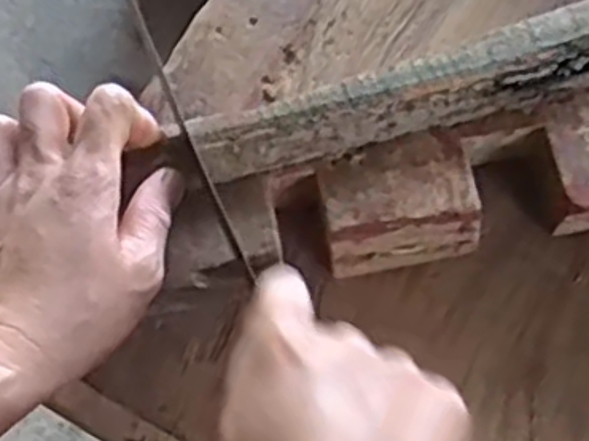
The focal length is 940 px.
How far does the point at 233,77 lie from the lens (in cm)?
49.9

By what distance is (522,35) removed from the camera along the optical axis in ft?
1.450

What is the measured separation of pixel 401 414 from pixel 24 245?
0.531 ft

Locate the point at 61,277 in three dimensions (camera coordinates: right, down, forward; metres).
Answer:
(-0.089, 0.022, 0.362)

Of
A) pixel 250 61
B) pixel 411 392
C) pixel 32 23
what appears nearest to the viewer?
pixel 411 392

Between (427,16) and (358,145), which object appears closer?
(358,145)

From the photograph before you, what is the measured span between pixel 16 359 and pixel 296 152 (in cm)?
15.7

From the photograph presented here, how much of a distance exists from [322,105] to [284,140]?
2.4 cm

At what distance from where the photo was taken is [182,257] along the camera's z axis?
42.8cm

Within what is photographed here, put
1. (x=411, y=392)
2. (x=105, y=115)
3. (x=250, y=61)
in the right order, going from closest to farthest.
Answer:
(x=411, y=392) < (x=105, y=115) < (x=250, y=61)

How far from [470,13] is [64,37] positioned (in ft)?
3.567

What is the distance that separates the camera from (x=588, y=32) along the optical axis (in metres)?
0.441

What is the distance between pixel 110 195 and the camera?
0.383 meters

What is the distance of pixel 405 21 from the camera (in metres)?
0.509

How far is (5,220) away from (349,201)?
0.496 feet

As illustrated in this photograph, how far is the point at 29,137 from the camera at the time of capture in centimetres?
40.2

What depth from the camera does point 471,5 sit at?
1.679 ft

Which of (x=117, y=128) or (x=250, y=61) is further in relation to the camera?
(x=250, y=61)

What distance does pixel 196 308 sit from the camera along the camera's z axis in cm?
45.1

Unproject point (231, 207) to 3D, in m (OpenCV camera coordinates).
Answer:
(-0.029, -0.006, 0.437)

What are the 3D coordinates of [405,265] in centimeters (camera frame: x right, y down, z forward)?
(5.4, 2.2, 45.7)

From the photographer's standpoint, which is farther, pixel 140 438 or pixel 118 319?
pixel 140 438
